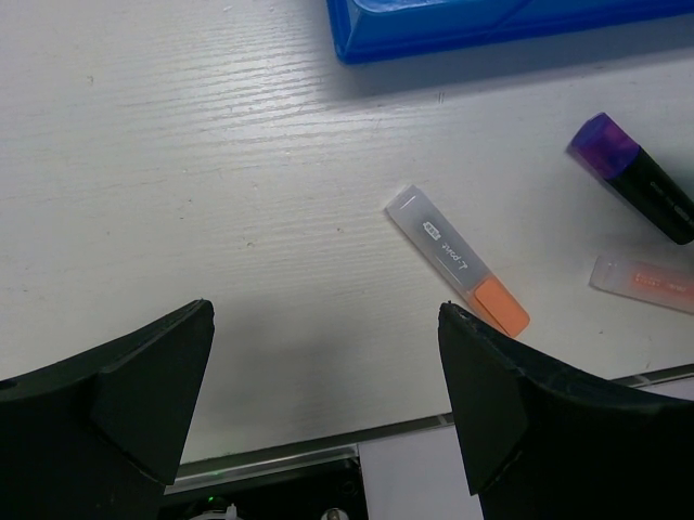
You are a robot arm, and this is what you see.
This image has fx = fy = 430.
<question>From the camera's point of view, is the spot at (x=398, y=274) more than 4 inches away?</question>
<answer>Yes.</answer>
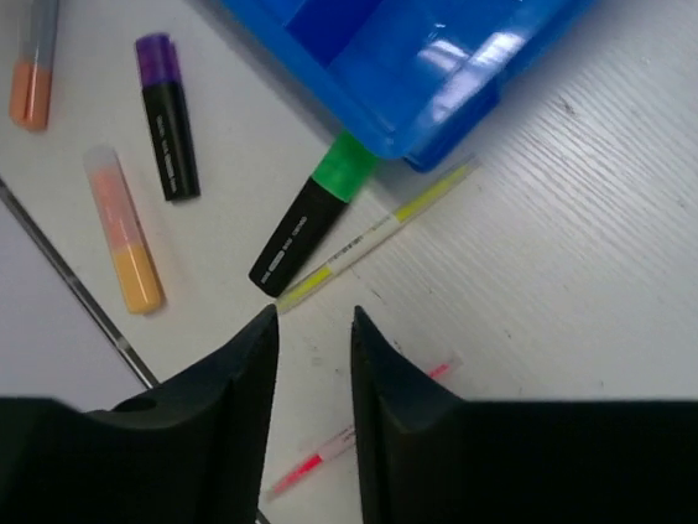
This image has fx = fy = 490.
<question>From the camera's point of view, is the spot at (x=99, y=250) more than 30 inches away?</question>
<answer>No.</answer>
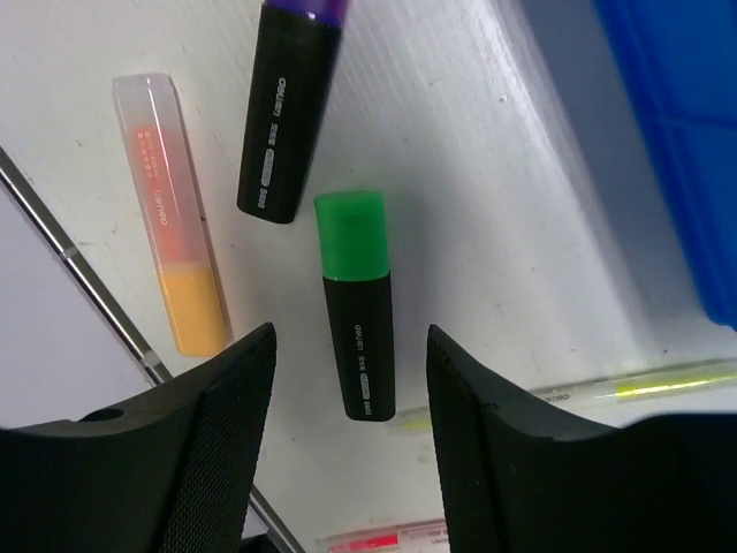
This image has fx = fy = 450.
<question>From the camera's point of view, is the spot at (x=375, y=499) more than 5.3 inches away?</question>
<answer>Yes.</answer>
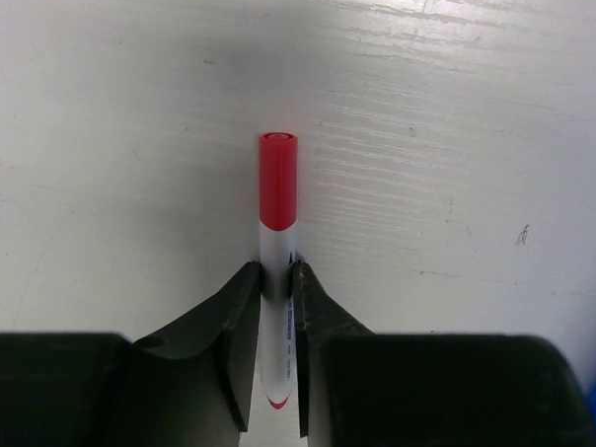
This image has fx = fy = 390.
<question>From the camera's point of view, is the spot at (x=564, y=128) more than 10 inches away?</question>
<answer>No.</answer>
